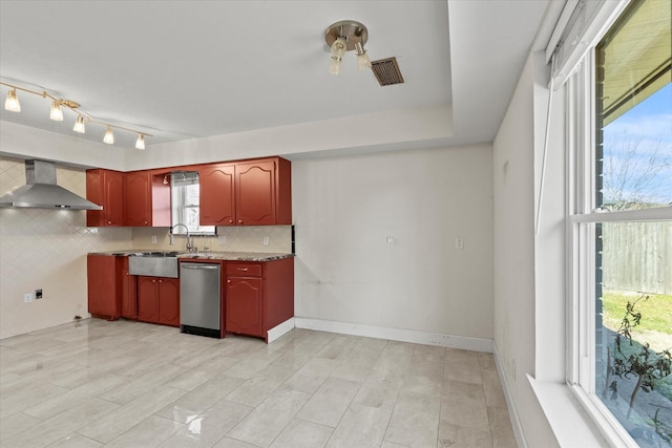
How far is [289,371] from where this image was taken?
106 inches

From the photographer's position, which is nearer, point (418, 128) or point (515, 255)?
point (515, 255)

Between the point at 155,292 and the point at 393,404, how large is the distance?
11.1 ft

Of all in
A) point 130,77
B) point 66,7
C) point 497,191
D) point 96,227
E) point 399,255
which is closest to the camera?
point 66,7

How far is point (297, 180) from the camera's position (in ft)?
12.9

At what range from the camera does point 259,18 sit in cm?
171

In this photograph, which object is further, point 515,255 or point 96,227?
point 96,227

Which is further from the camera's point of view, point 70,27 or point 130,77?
point 130,77

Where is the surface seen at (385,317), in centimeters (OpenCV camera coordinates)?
(59, 110, 350)

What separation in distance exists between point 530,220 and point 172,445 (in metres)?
2.41

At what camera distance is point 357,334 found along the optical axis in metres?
3.62

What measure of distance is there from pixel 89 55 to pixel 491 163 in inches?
140

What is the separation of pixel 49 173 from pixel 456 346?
17.6 ft

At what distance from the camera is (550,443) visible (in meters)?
1.16

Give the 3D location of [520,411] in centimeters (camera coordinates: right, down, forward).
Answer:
(109, 111, 175)

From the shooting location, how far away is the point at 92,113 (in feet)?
10.2

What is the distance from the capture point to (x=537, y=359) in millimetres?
1418

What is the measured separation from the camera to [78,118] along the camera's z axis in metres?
2.96

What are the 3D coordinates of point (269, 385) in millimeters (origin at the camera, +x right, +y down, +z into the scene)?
(-552, 1339, 2453)

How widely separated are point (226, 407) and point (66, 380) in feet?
5.09

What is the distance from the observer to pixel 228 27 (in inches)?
70.4

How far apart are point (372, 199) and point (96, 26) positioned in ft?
9.00

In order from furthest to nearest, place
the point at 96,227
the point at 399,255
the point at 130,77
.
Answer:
1. the point at 96,227
2. the point at 399,255
3. the point at 130,77
